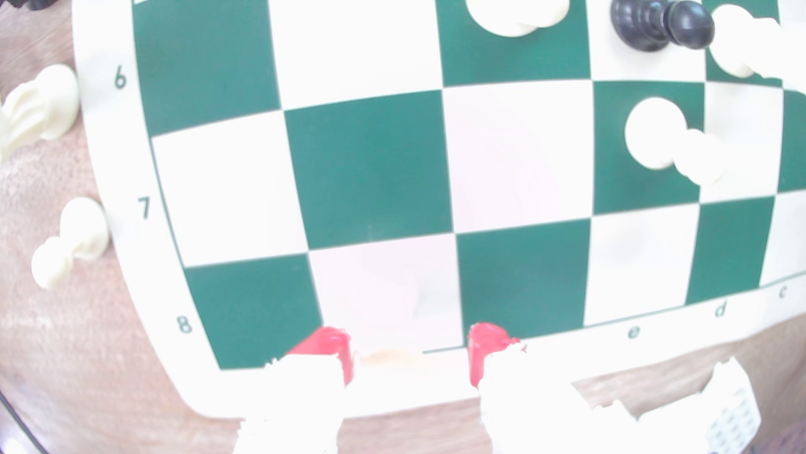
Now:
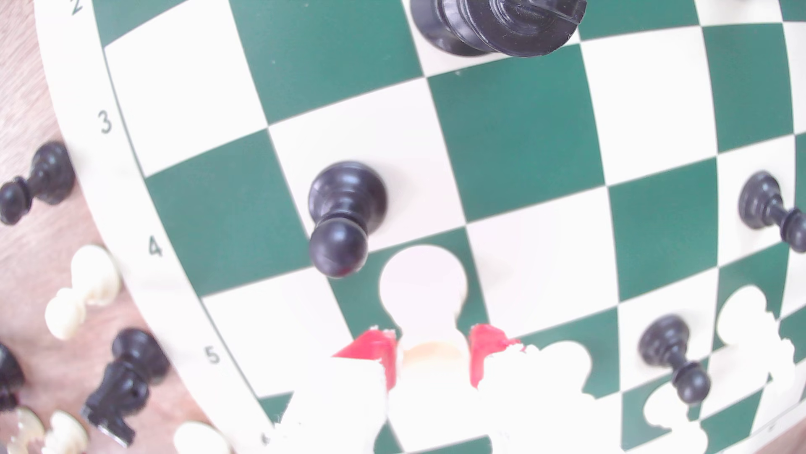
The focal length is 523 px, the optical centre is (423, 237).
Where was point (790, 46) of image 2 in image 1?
out of view
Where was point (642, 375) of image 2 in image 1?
[619, 63]
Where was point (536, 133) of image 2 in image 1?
out of view
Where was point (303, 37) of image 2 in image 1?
out of view
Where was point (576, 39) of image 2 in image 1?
out of view
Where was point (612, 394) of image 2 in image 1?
[579, 76]
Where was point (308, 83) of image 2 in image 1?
out of view
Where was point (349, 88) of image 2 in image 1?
out of view
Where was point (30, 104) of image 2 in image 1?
out of view
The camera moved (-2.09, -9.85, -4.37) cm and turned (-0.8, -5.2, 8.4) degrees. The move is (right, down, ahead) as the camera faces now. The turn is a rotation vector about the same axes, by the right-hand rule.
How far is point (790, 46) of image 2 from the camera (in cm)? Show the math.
Match in image 1: out of view, so can't triangulate
Estimated depth ~ 10.6 cm
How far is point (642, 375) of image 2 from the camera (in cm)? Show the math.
Match in image 1: (619, 63)
Lens distortion: too large to triangulate
Estimated depth ~ 15.3 cm
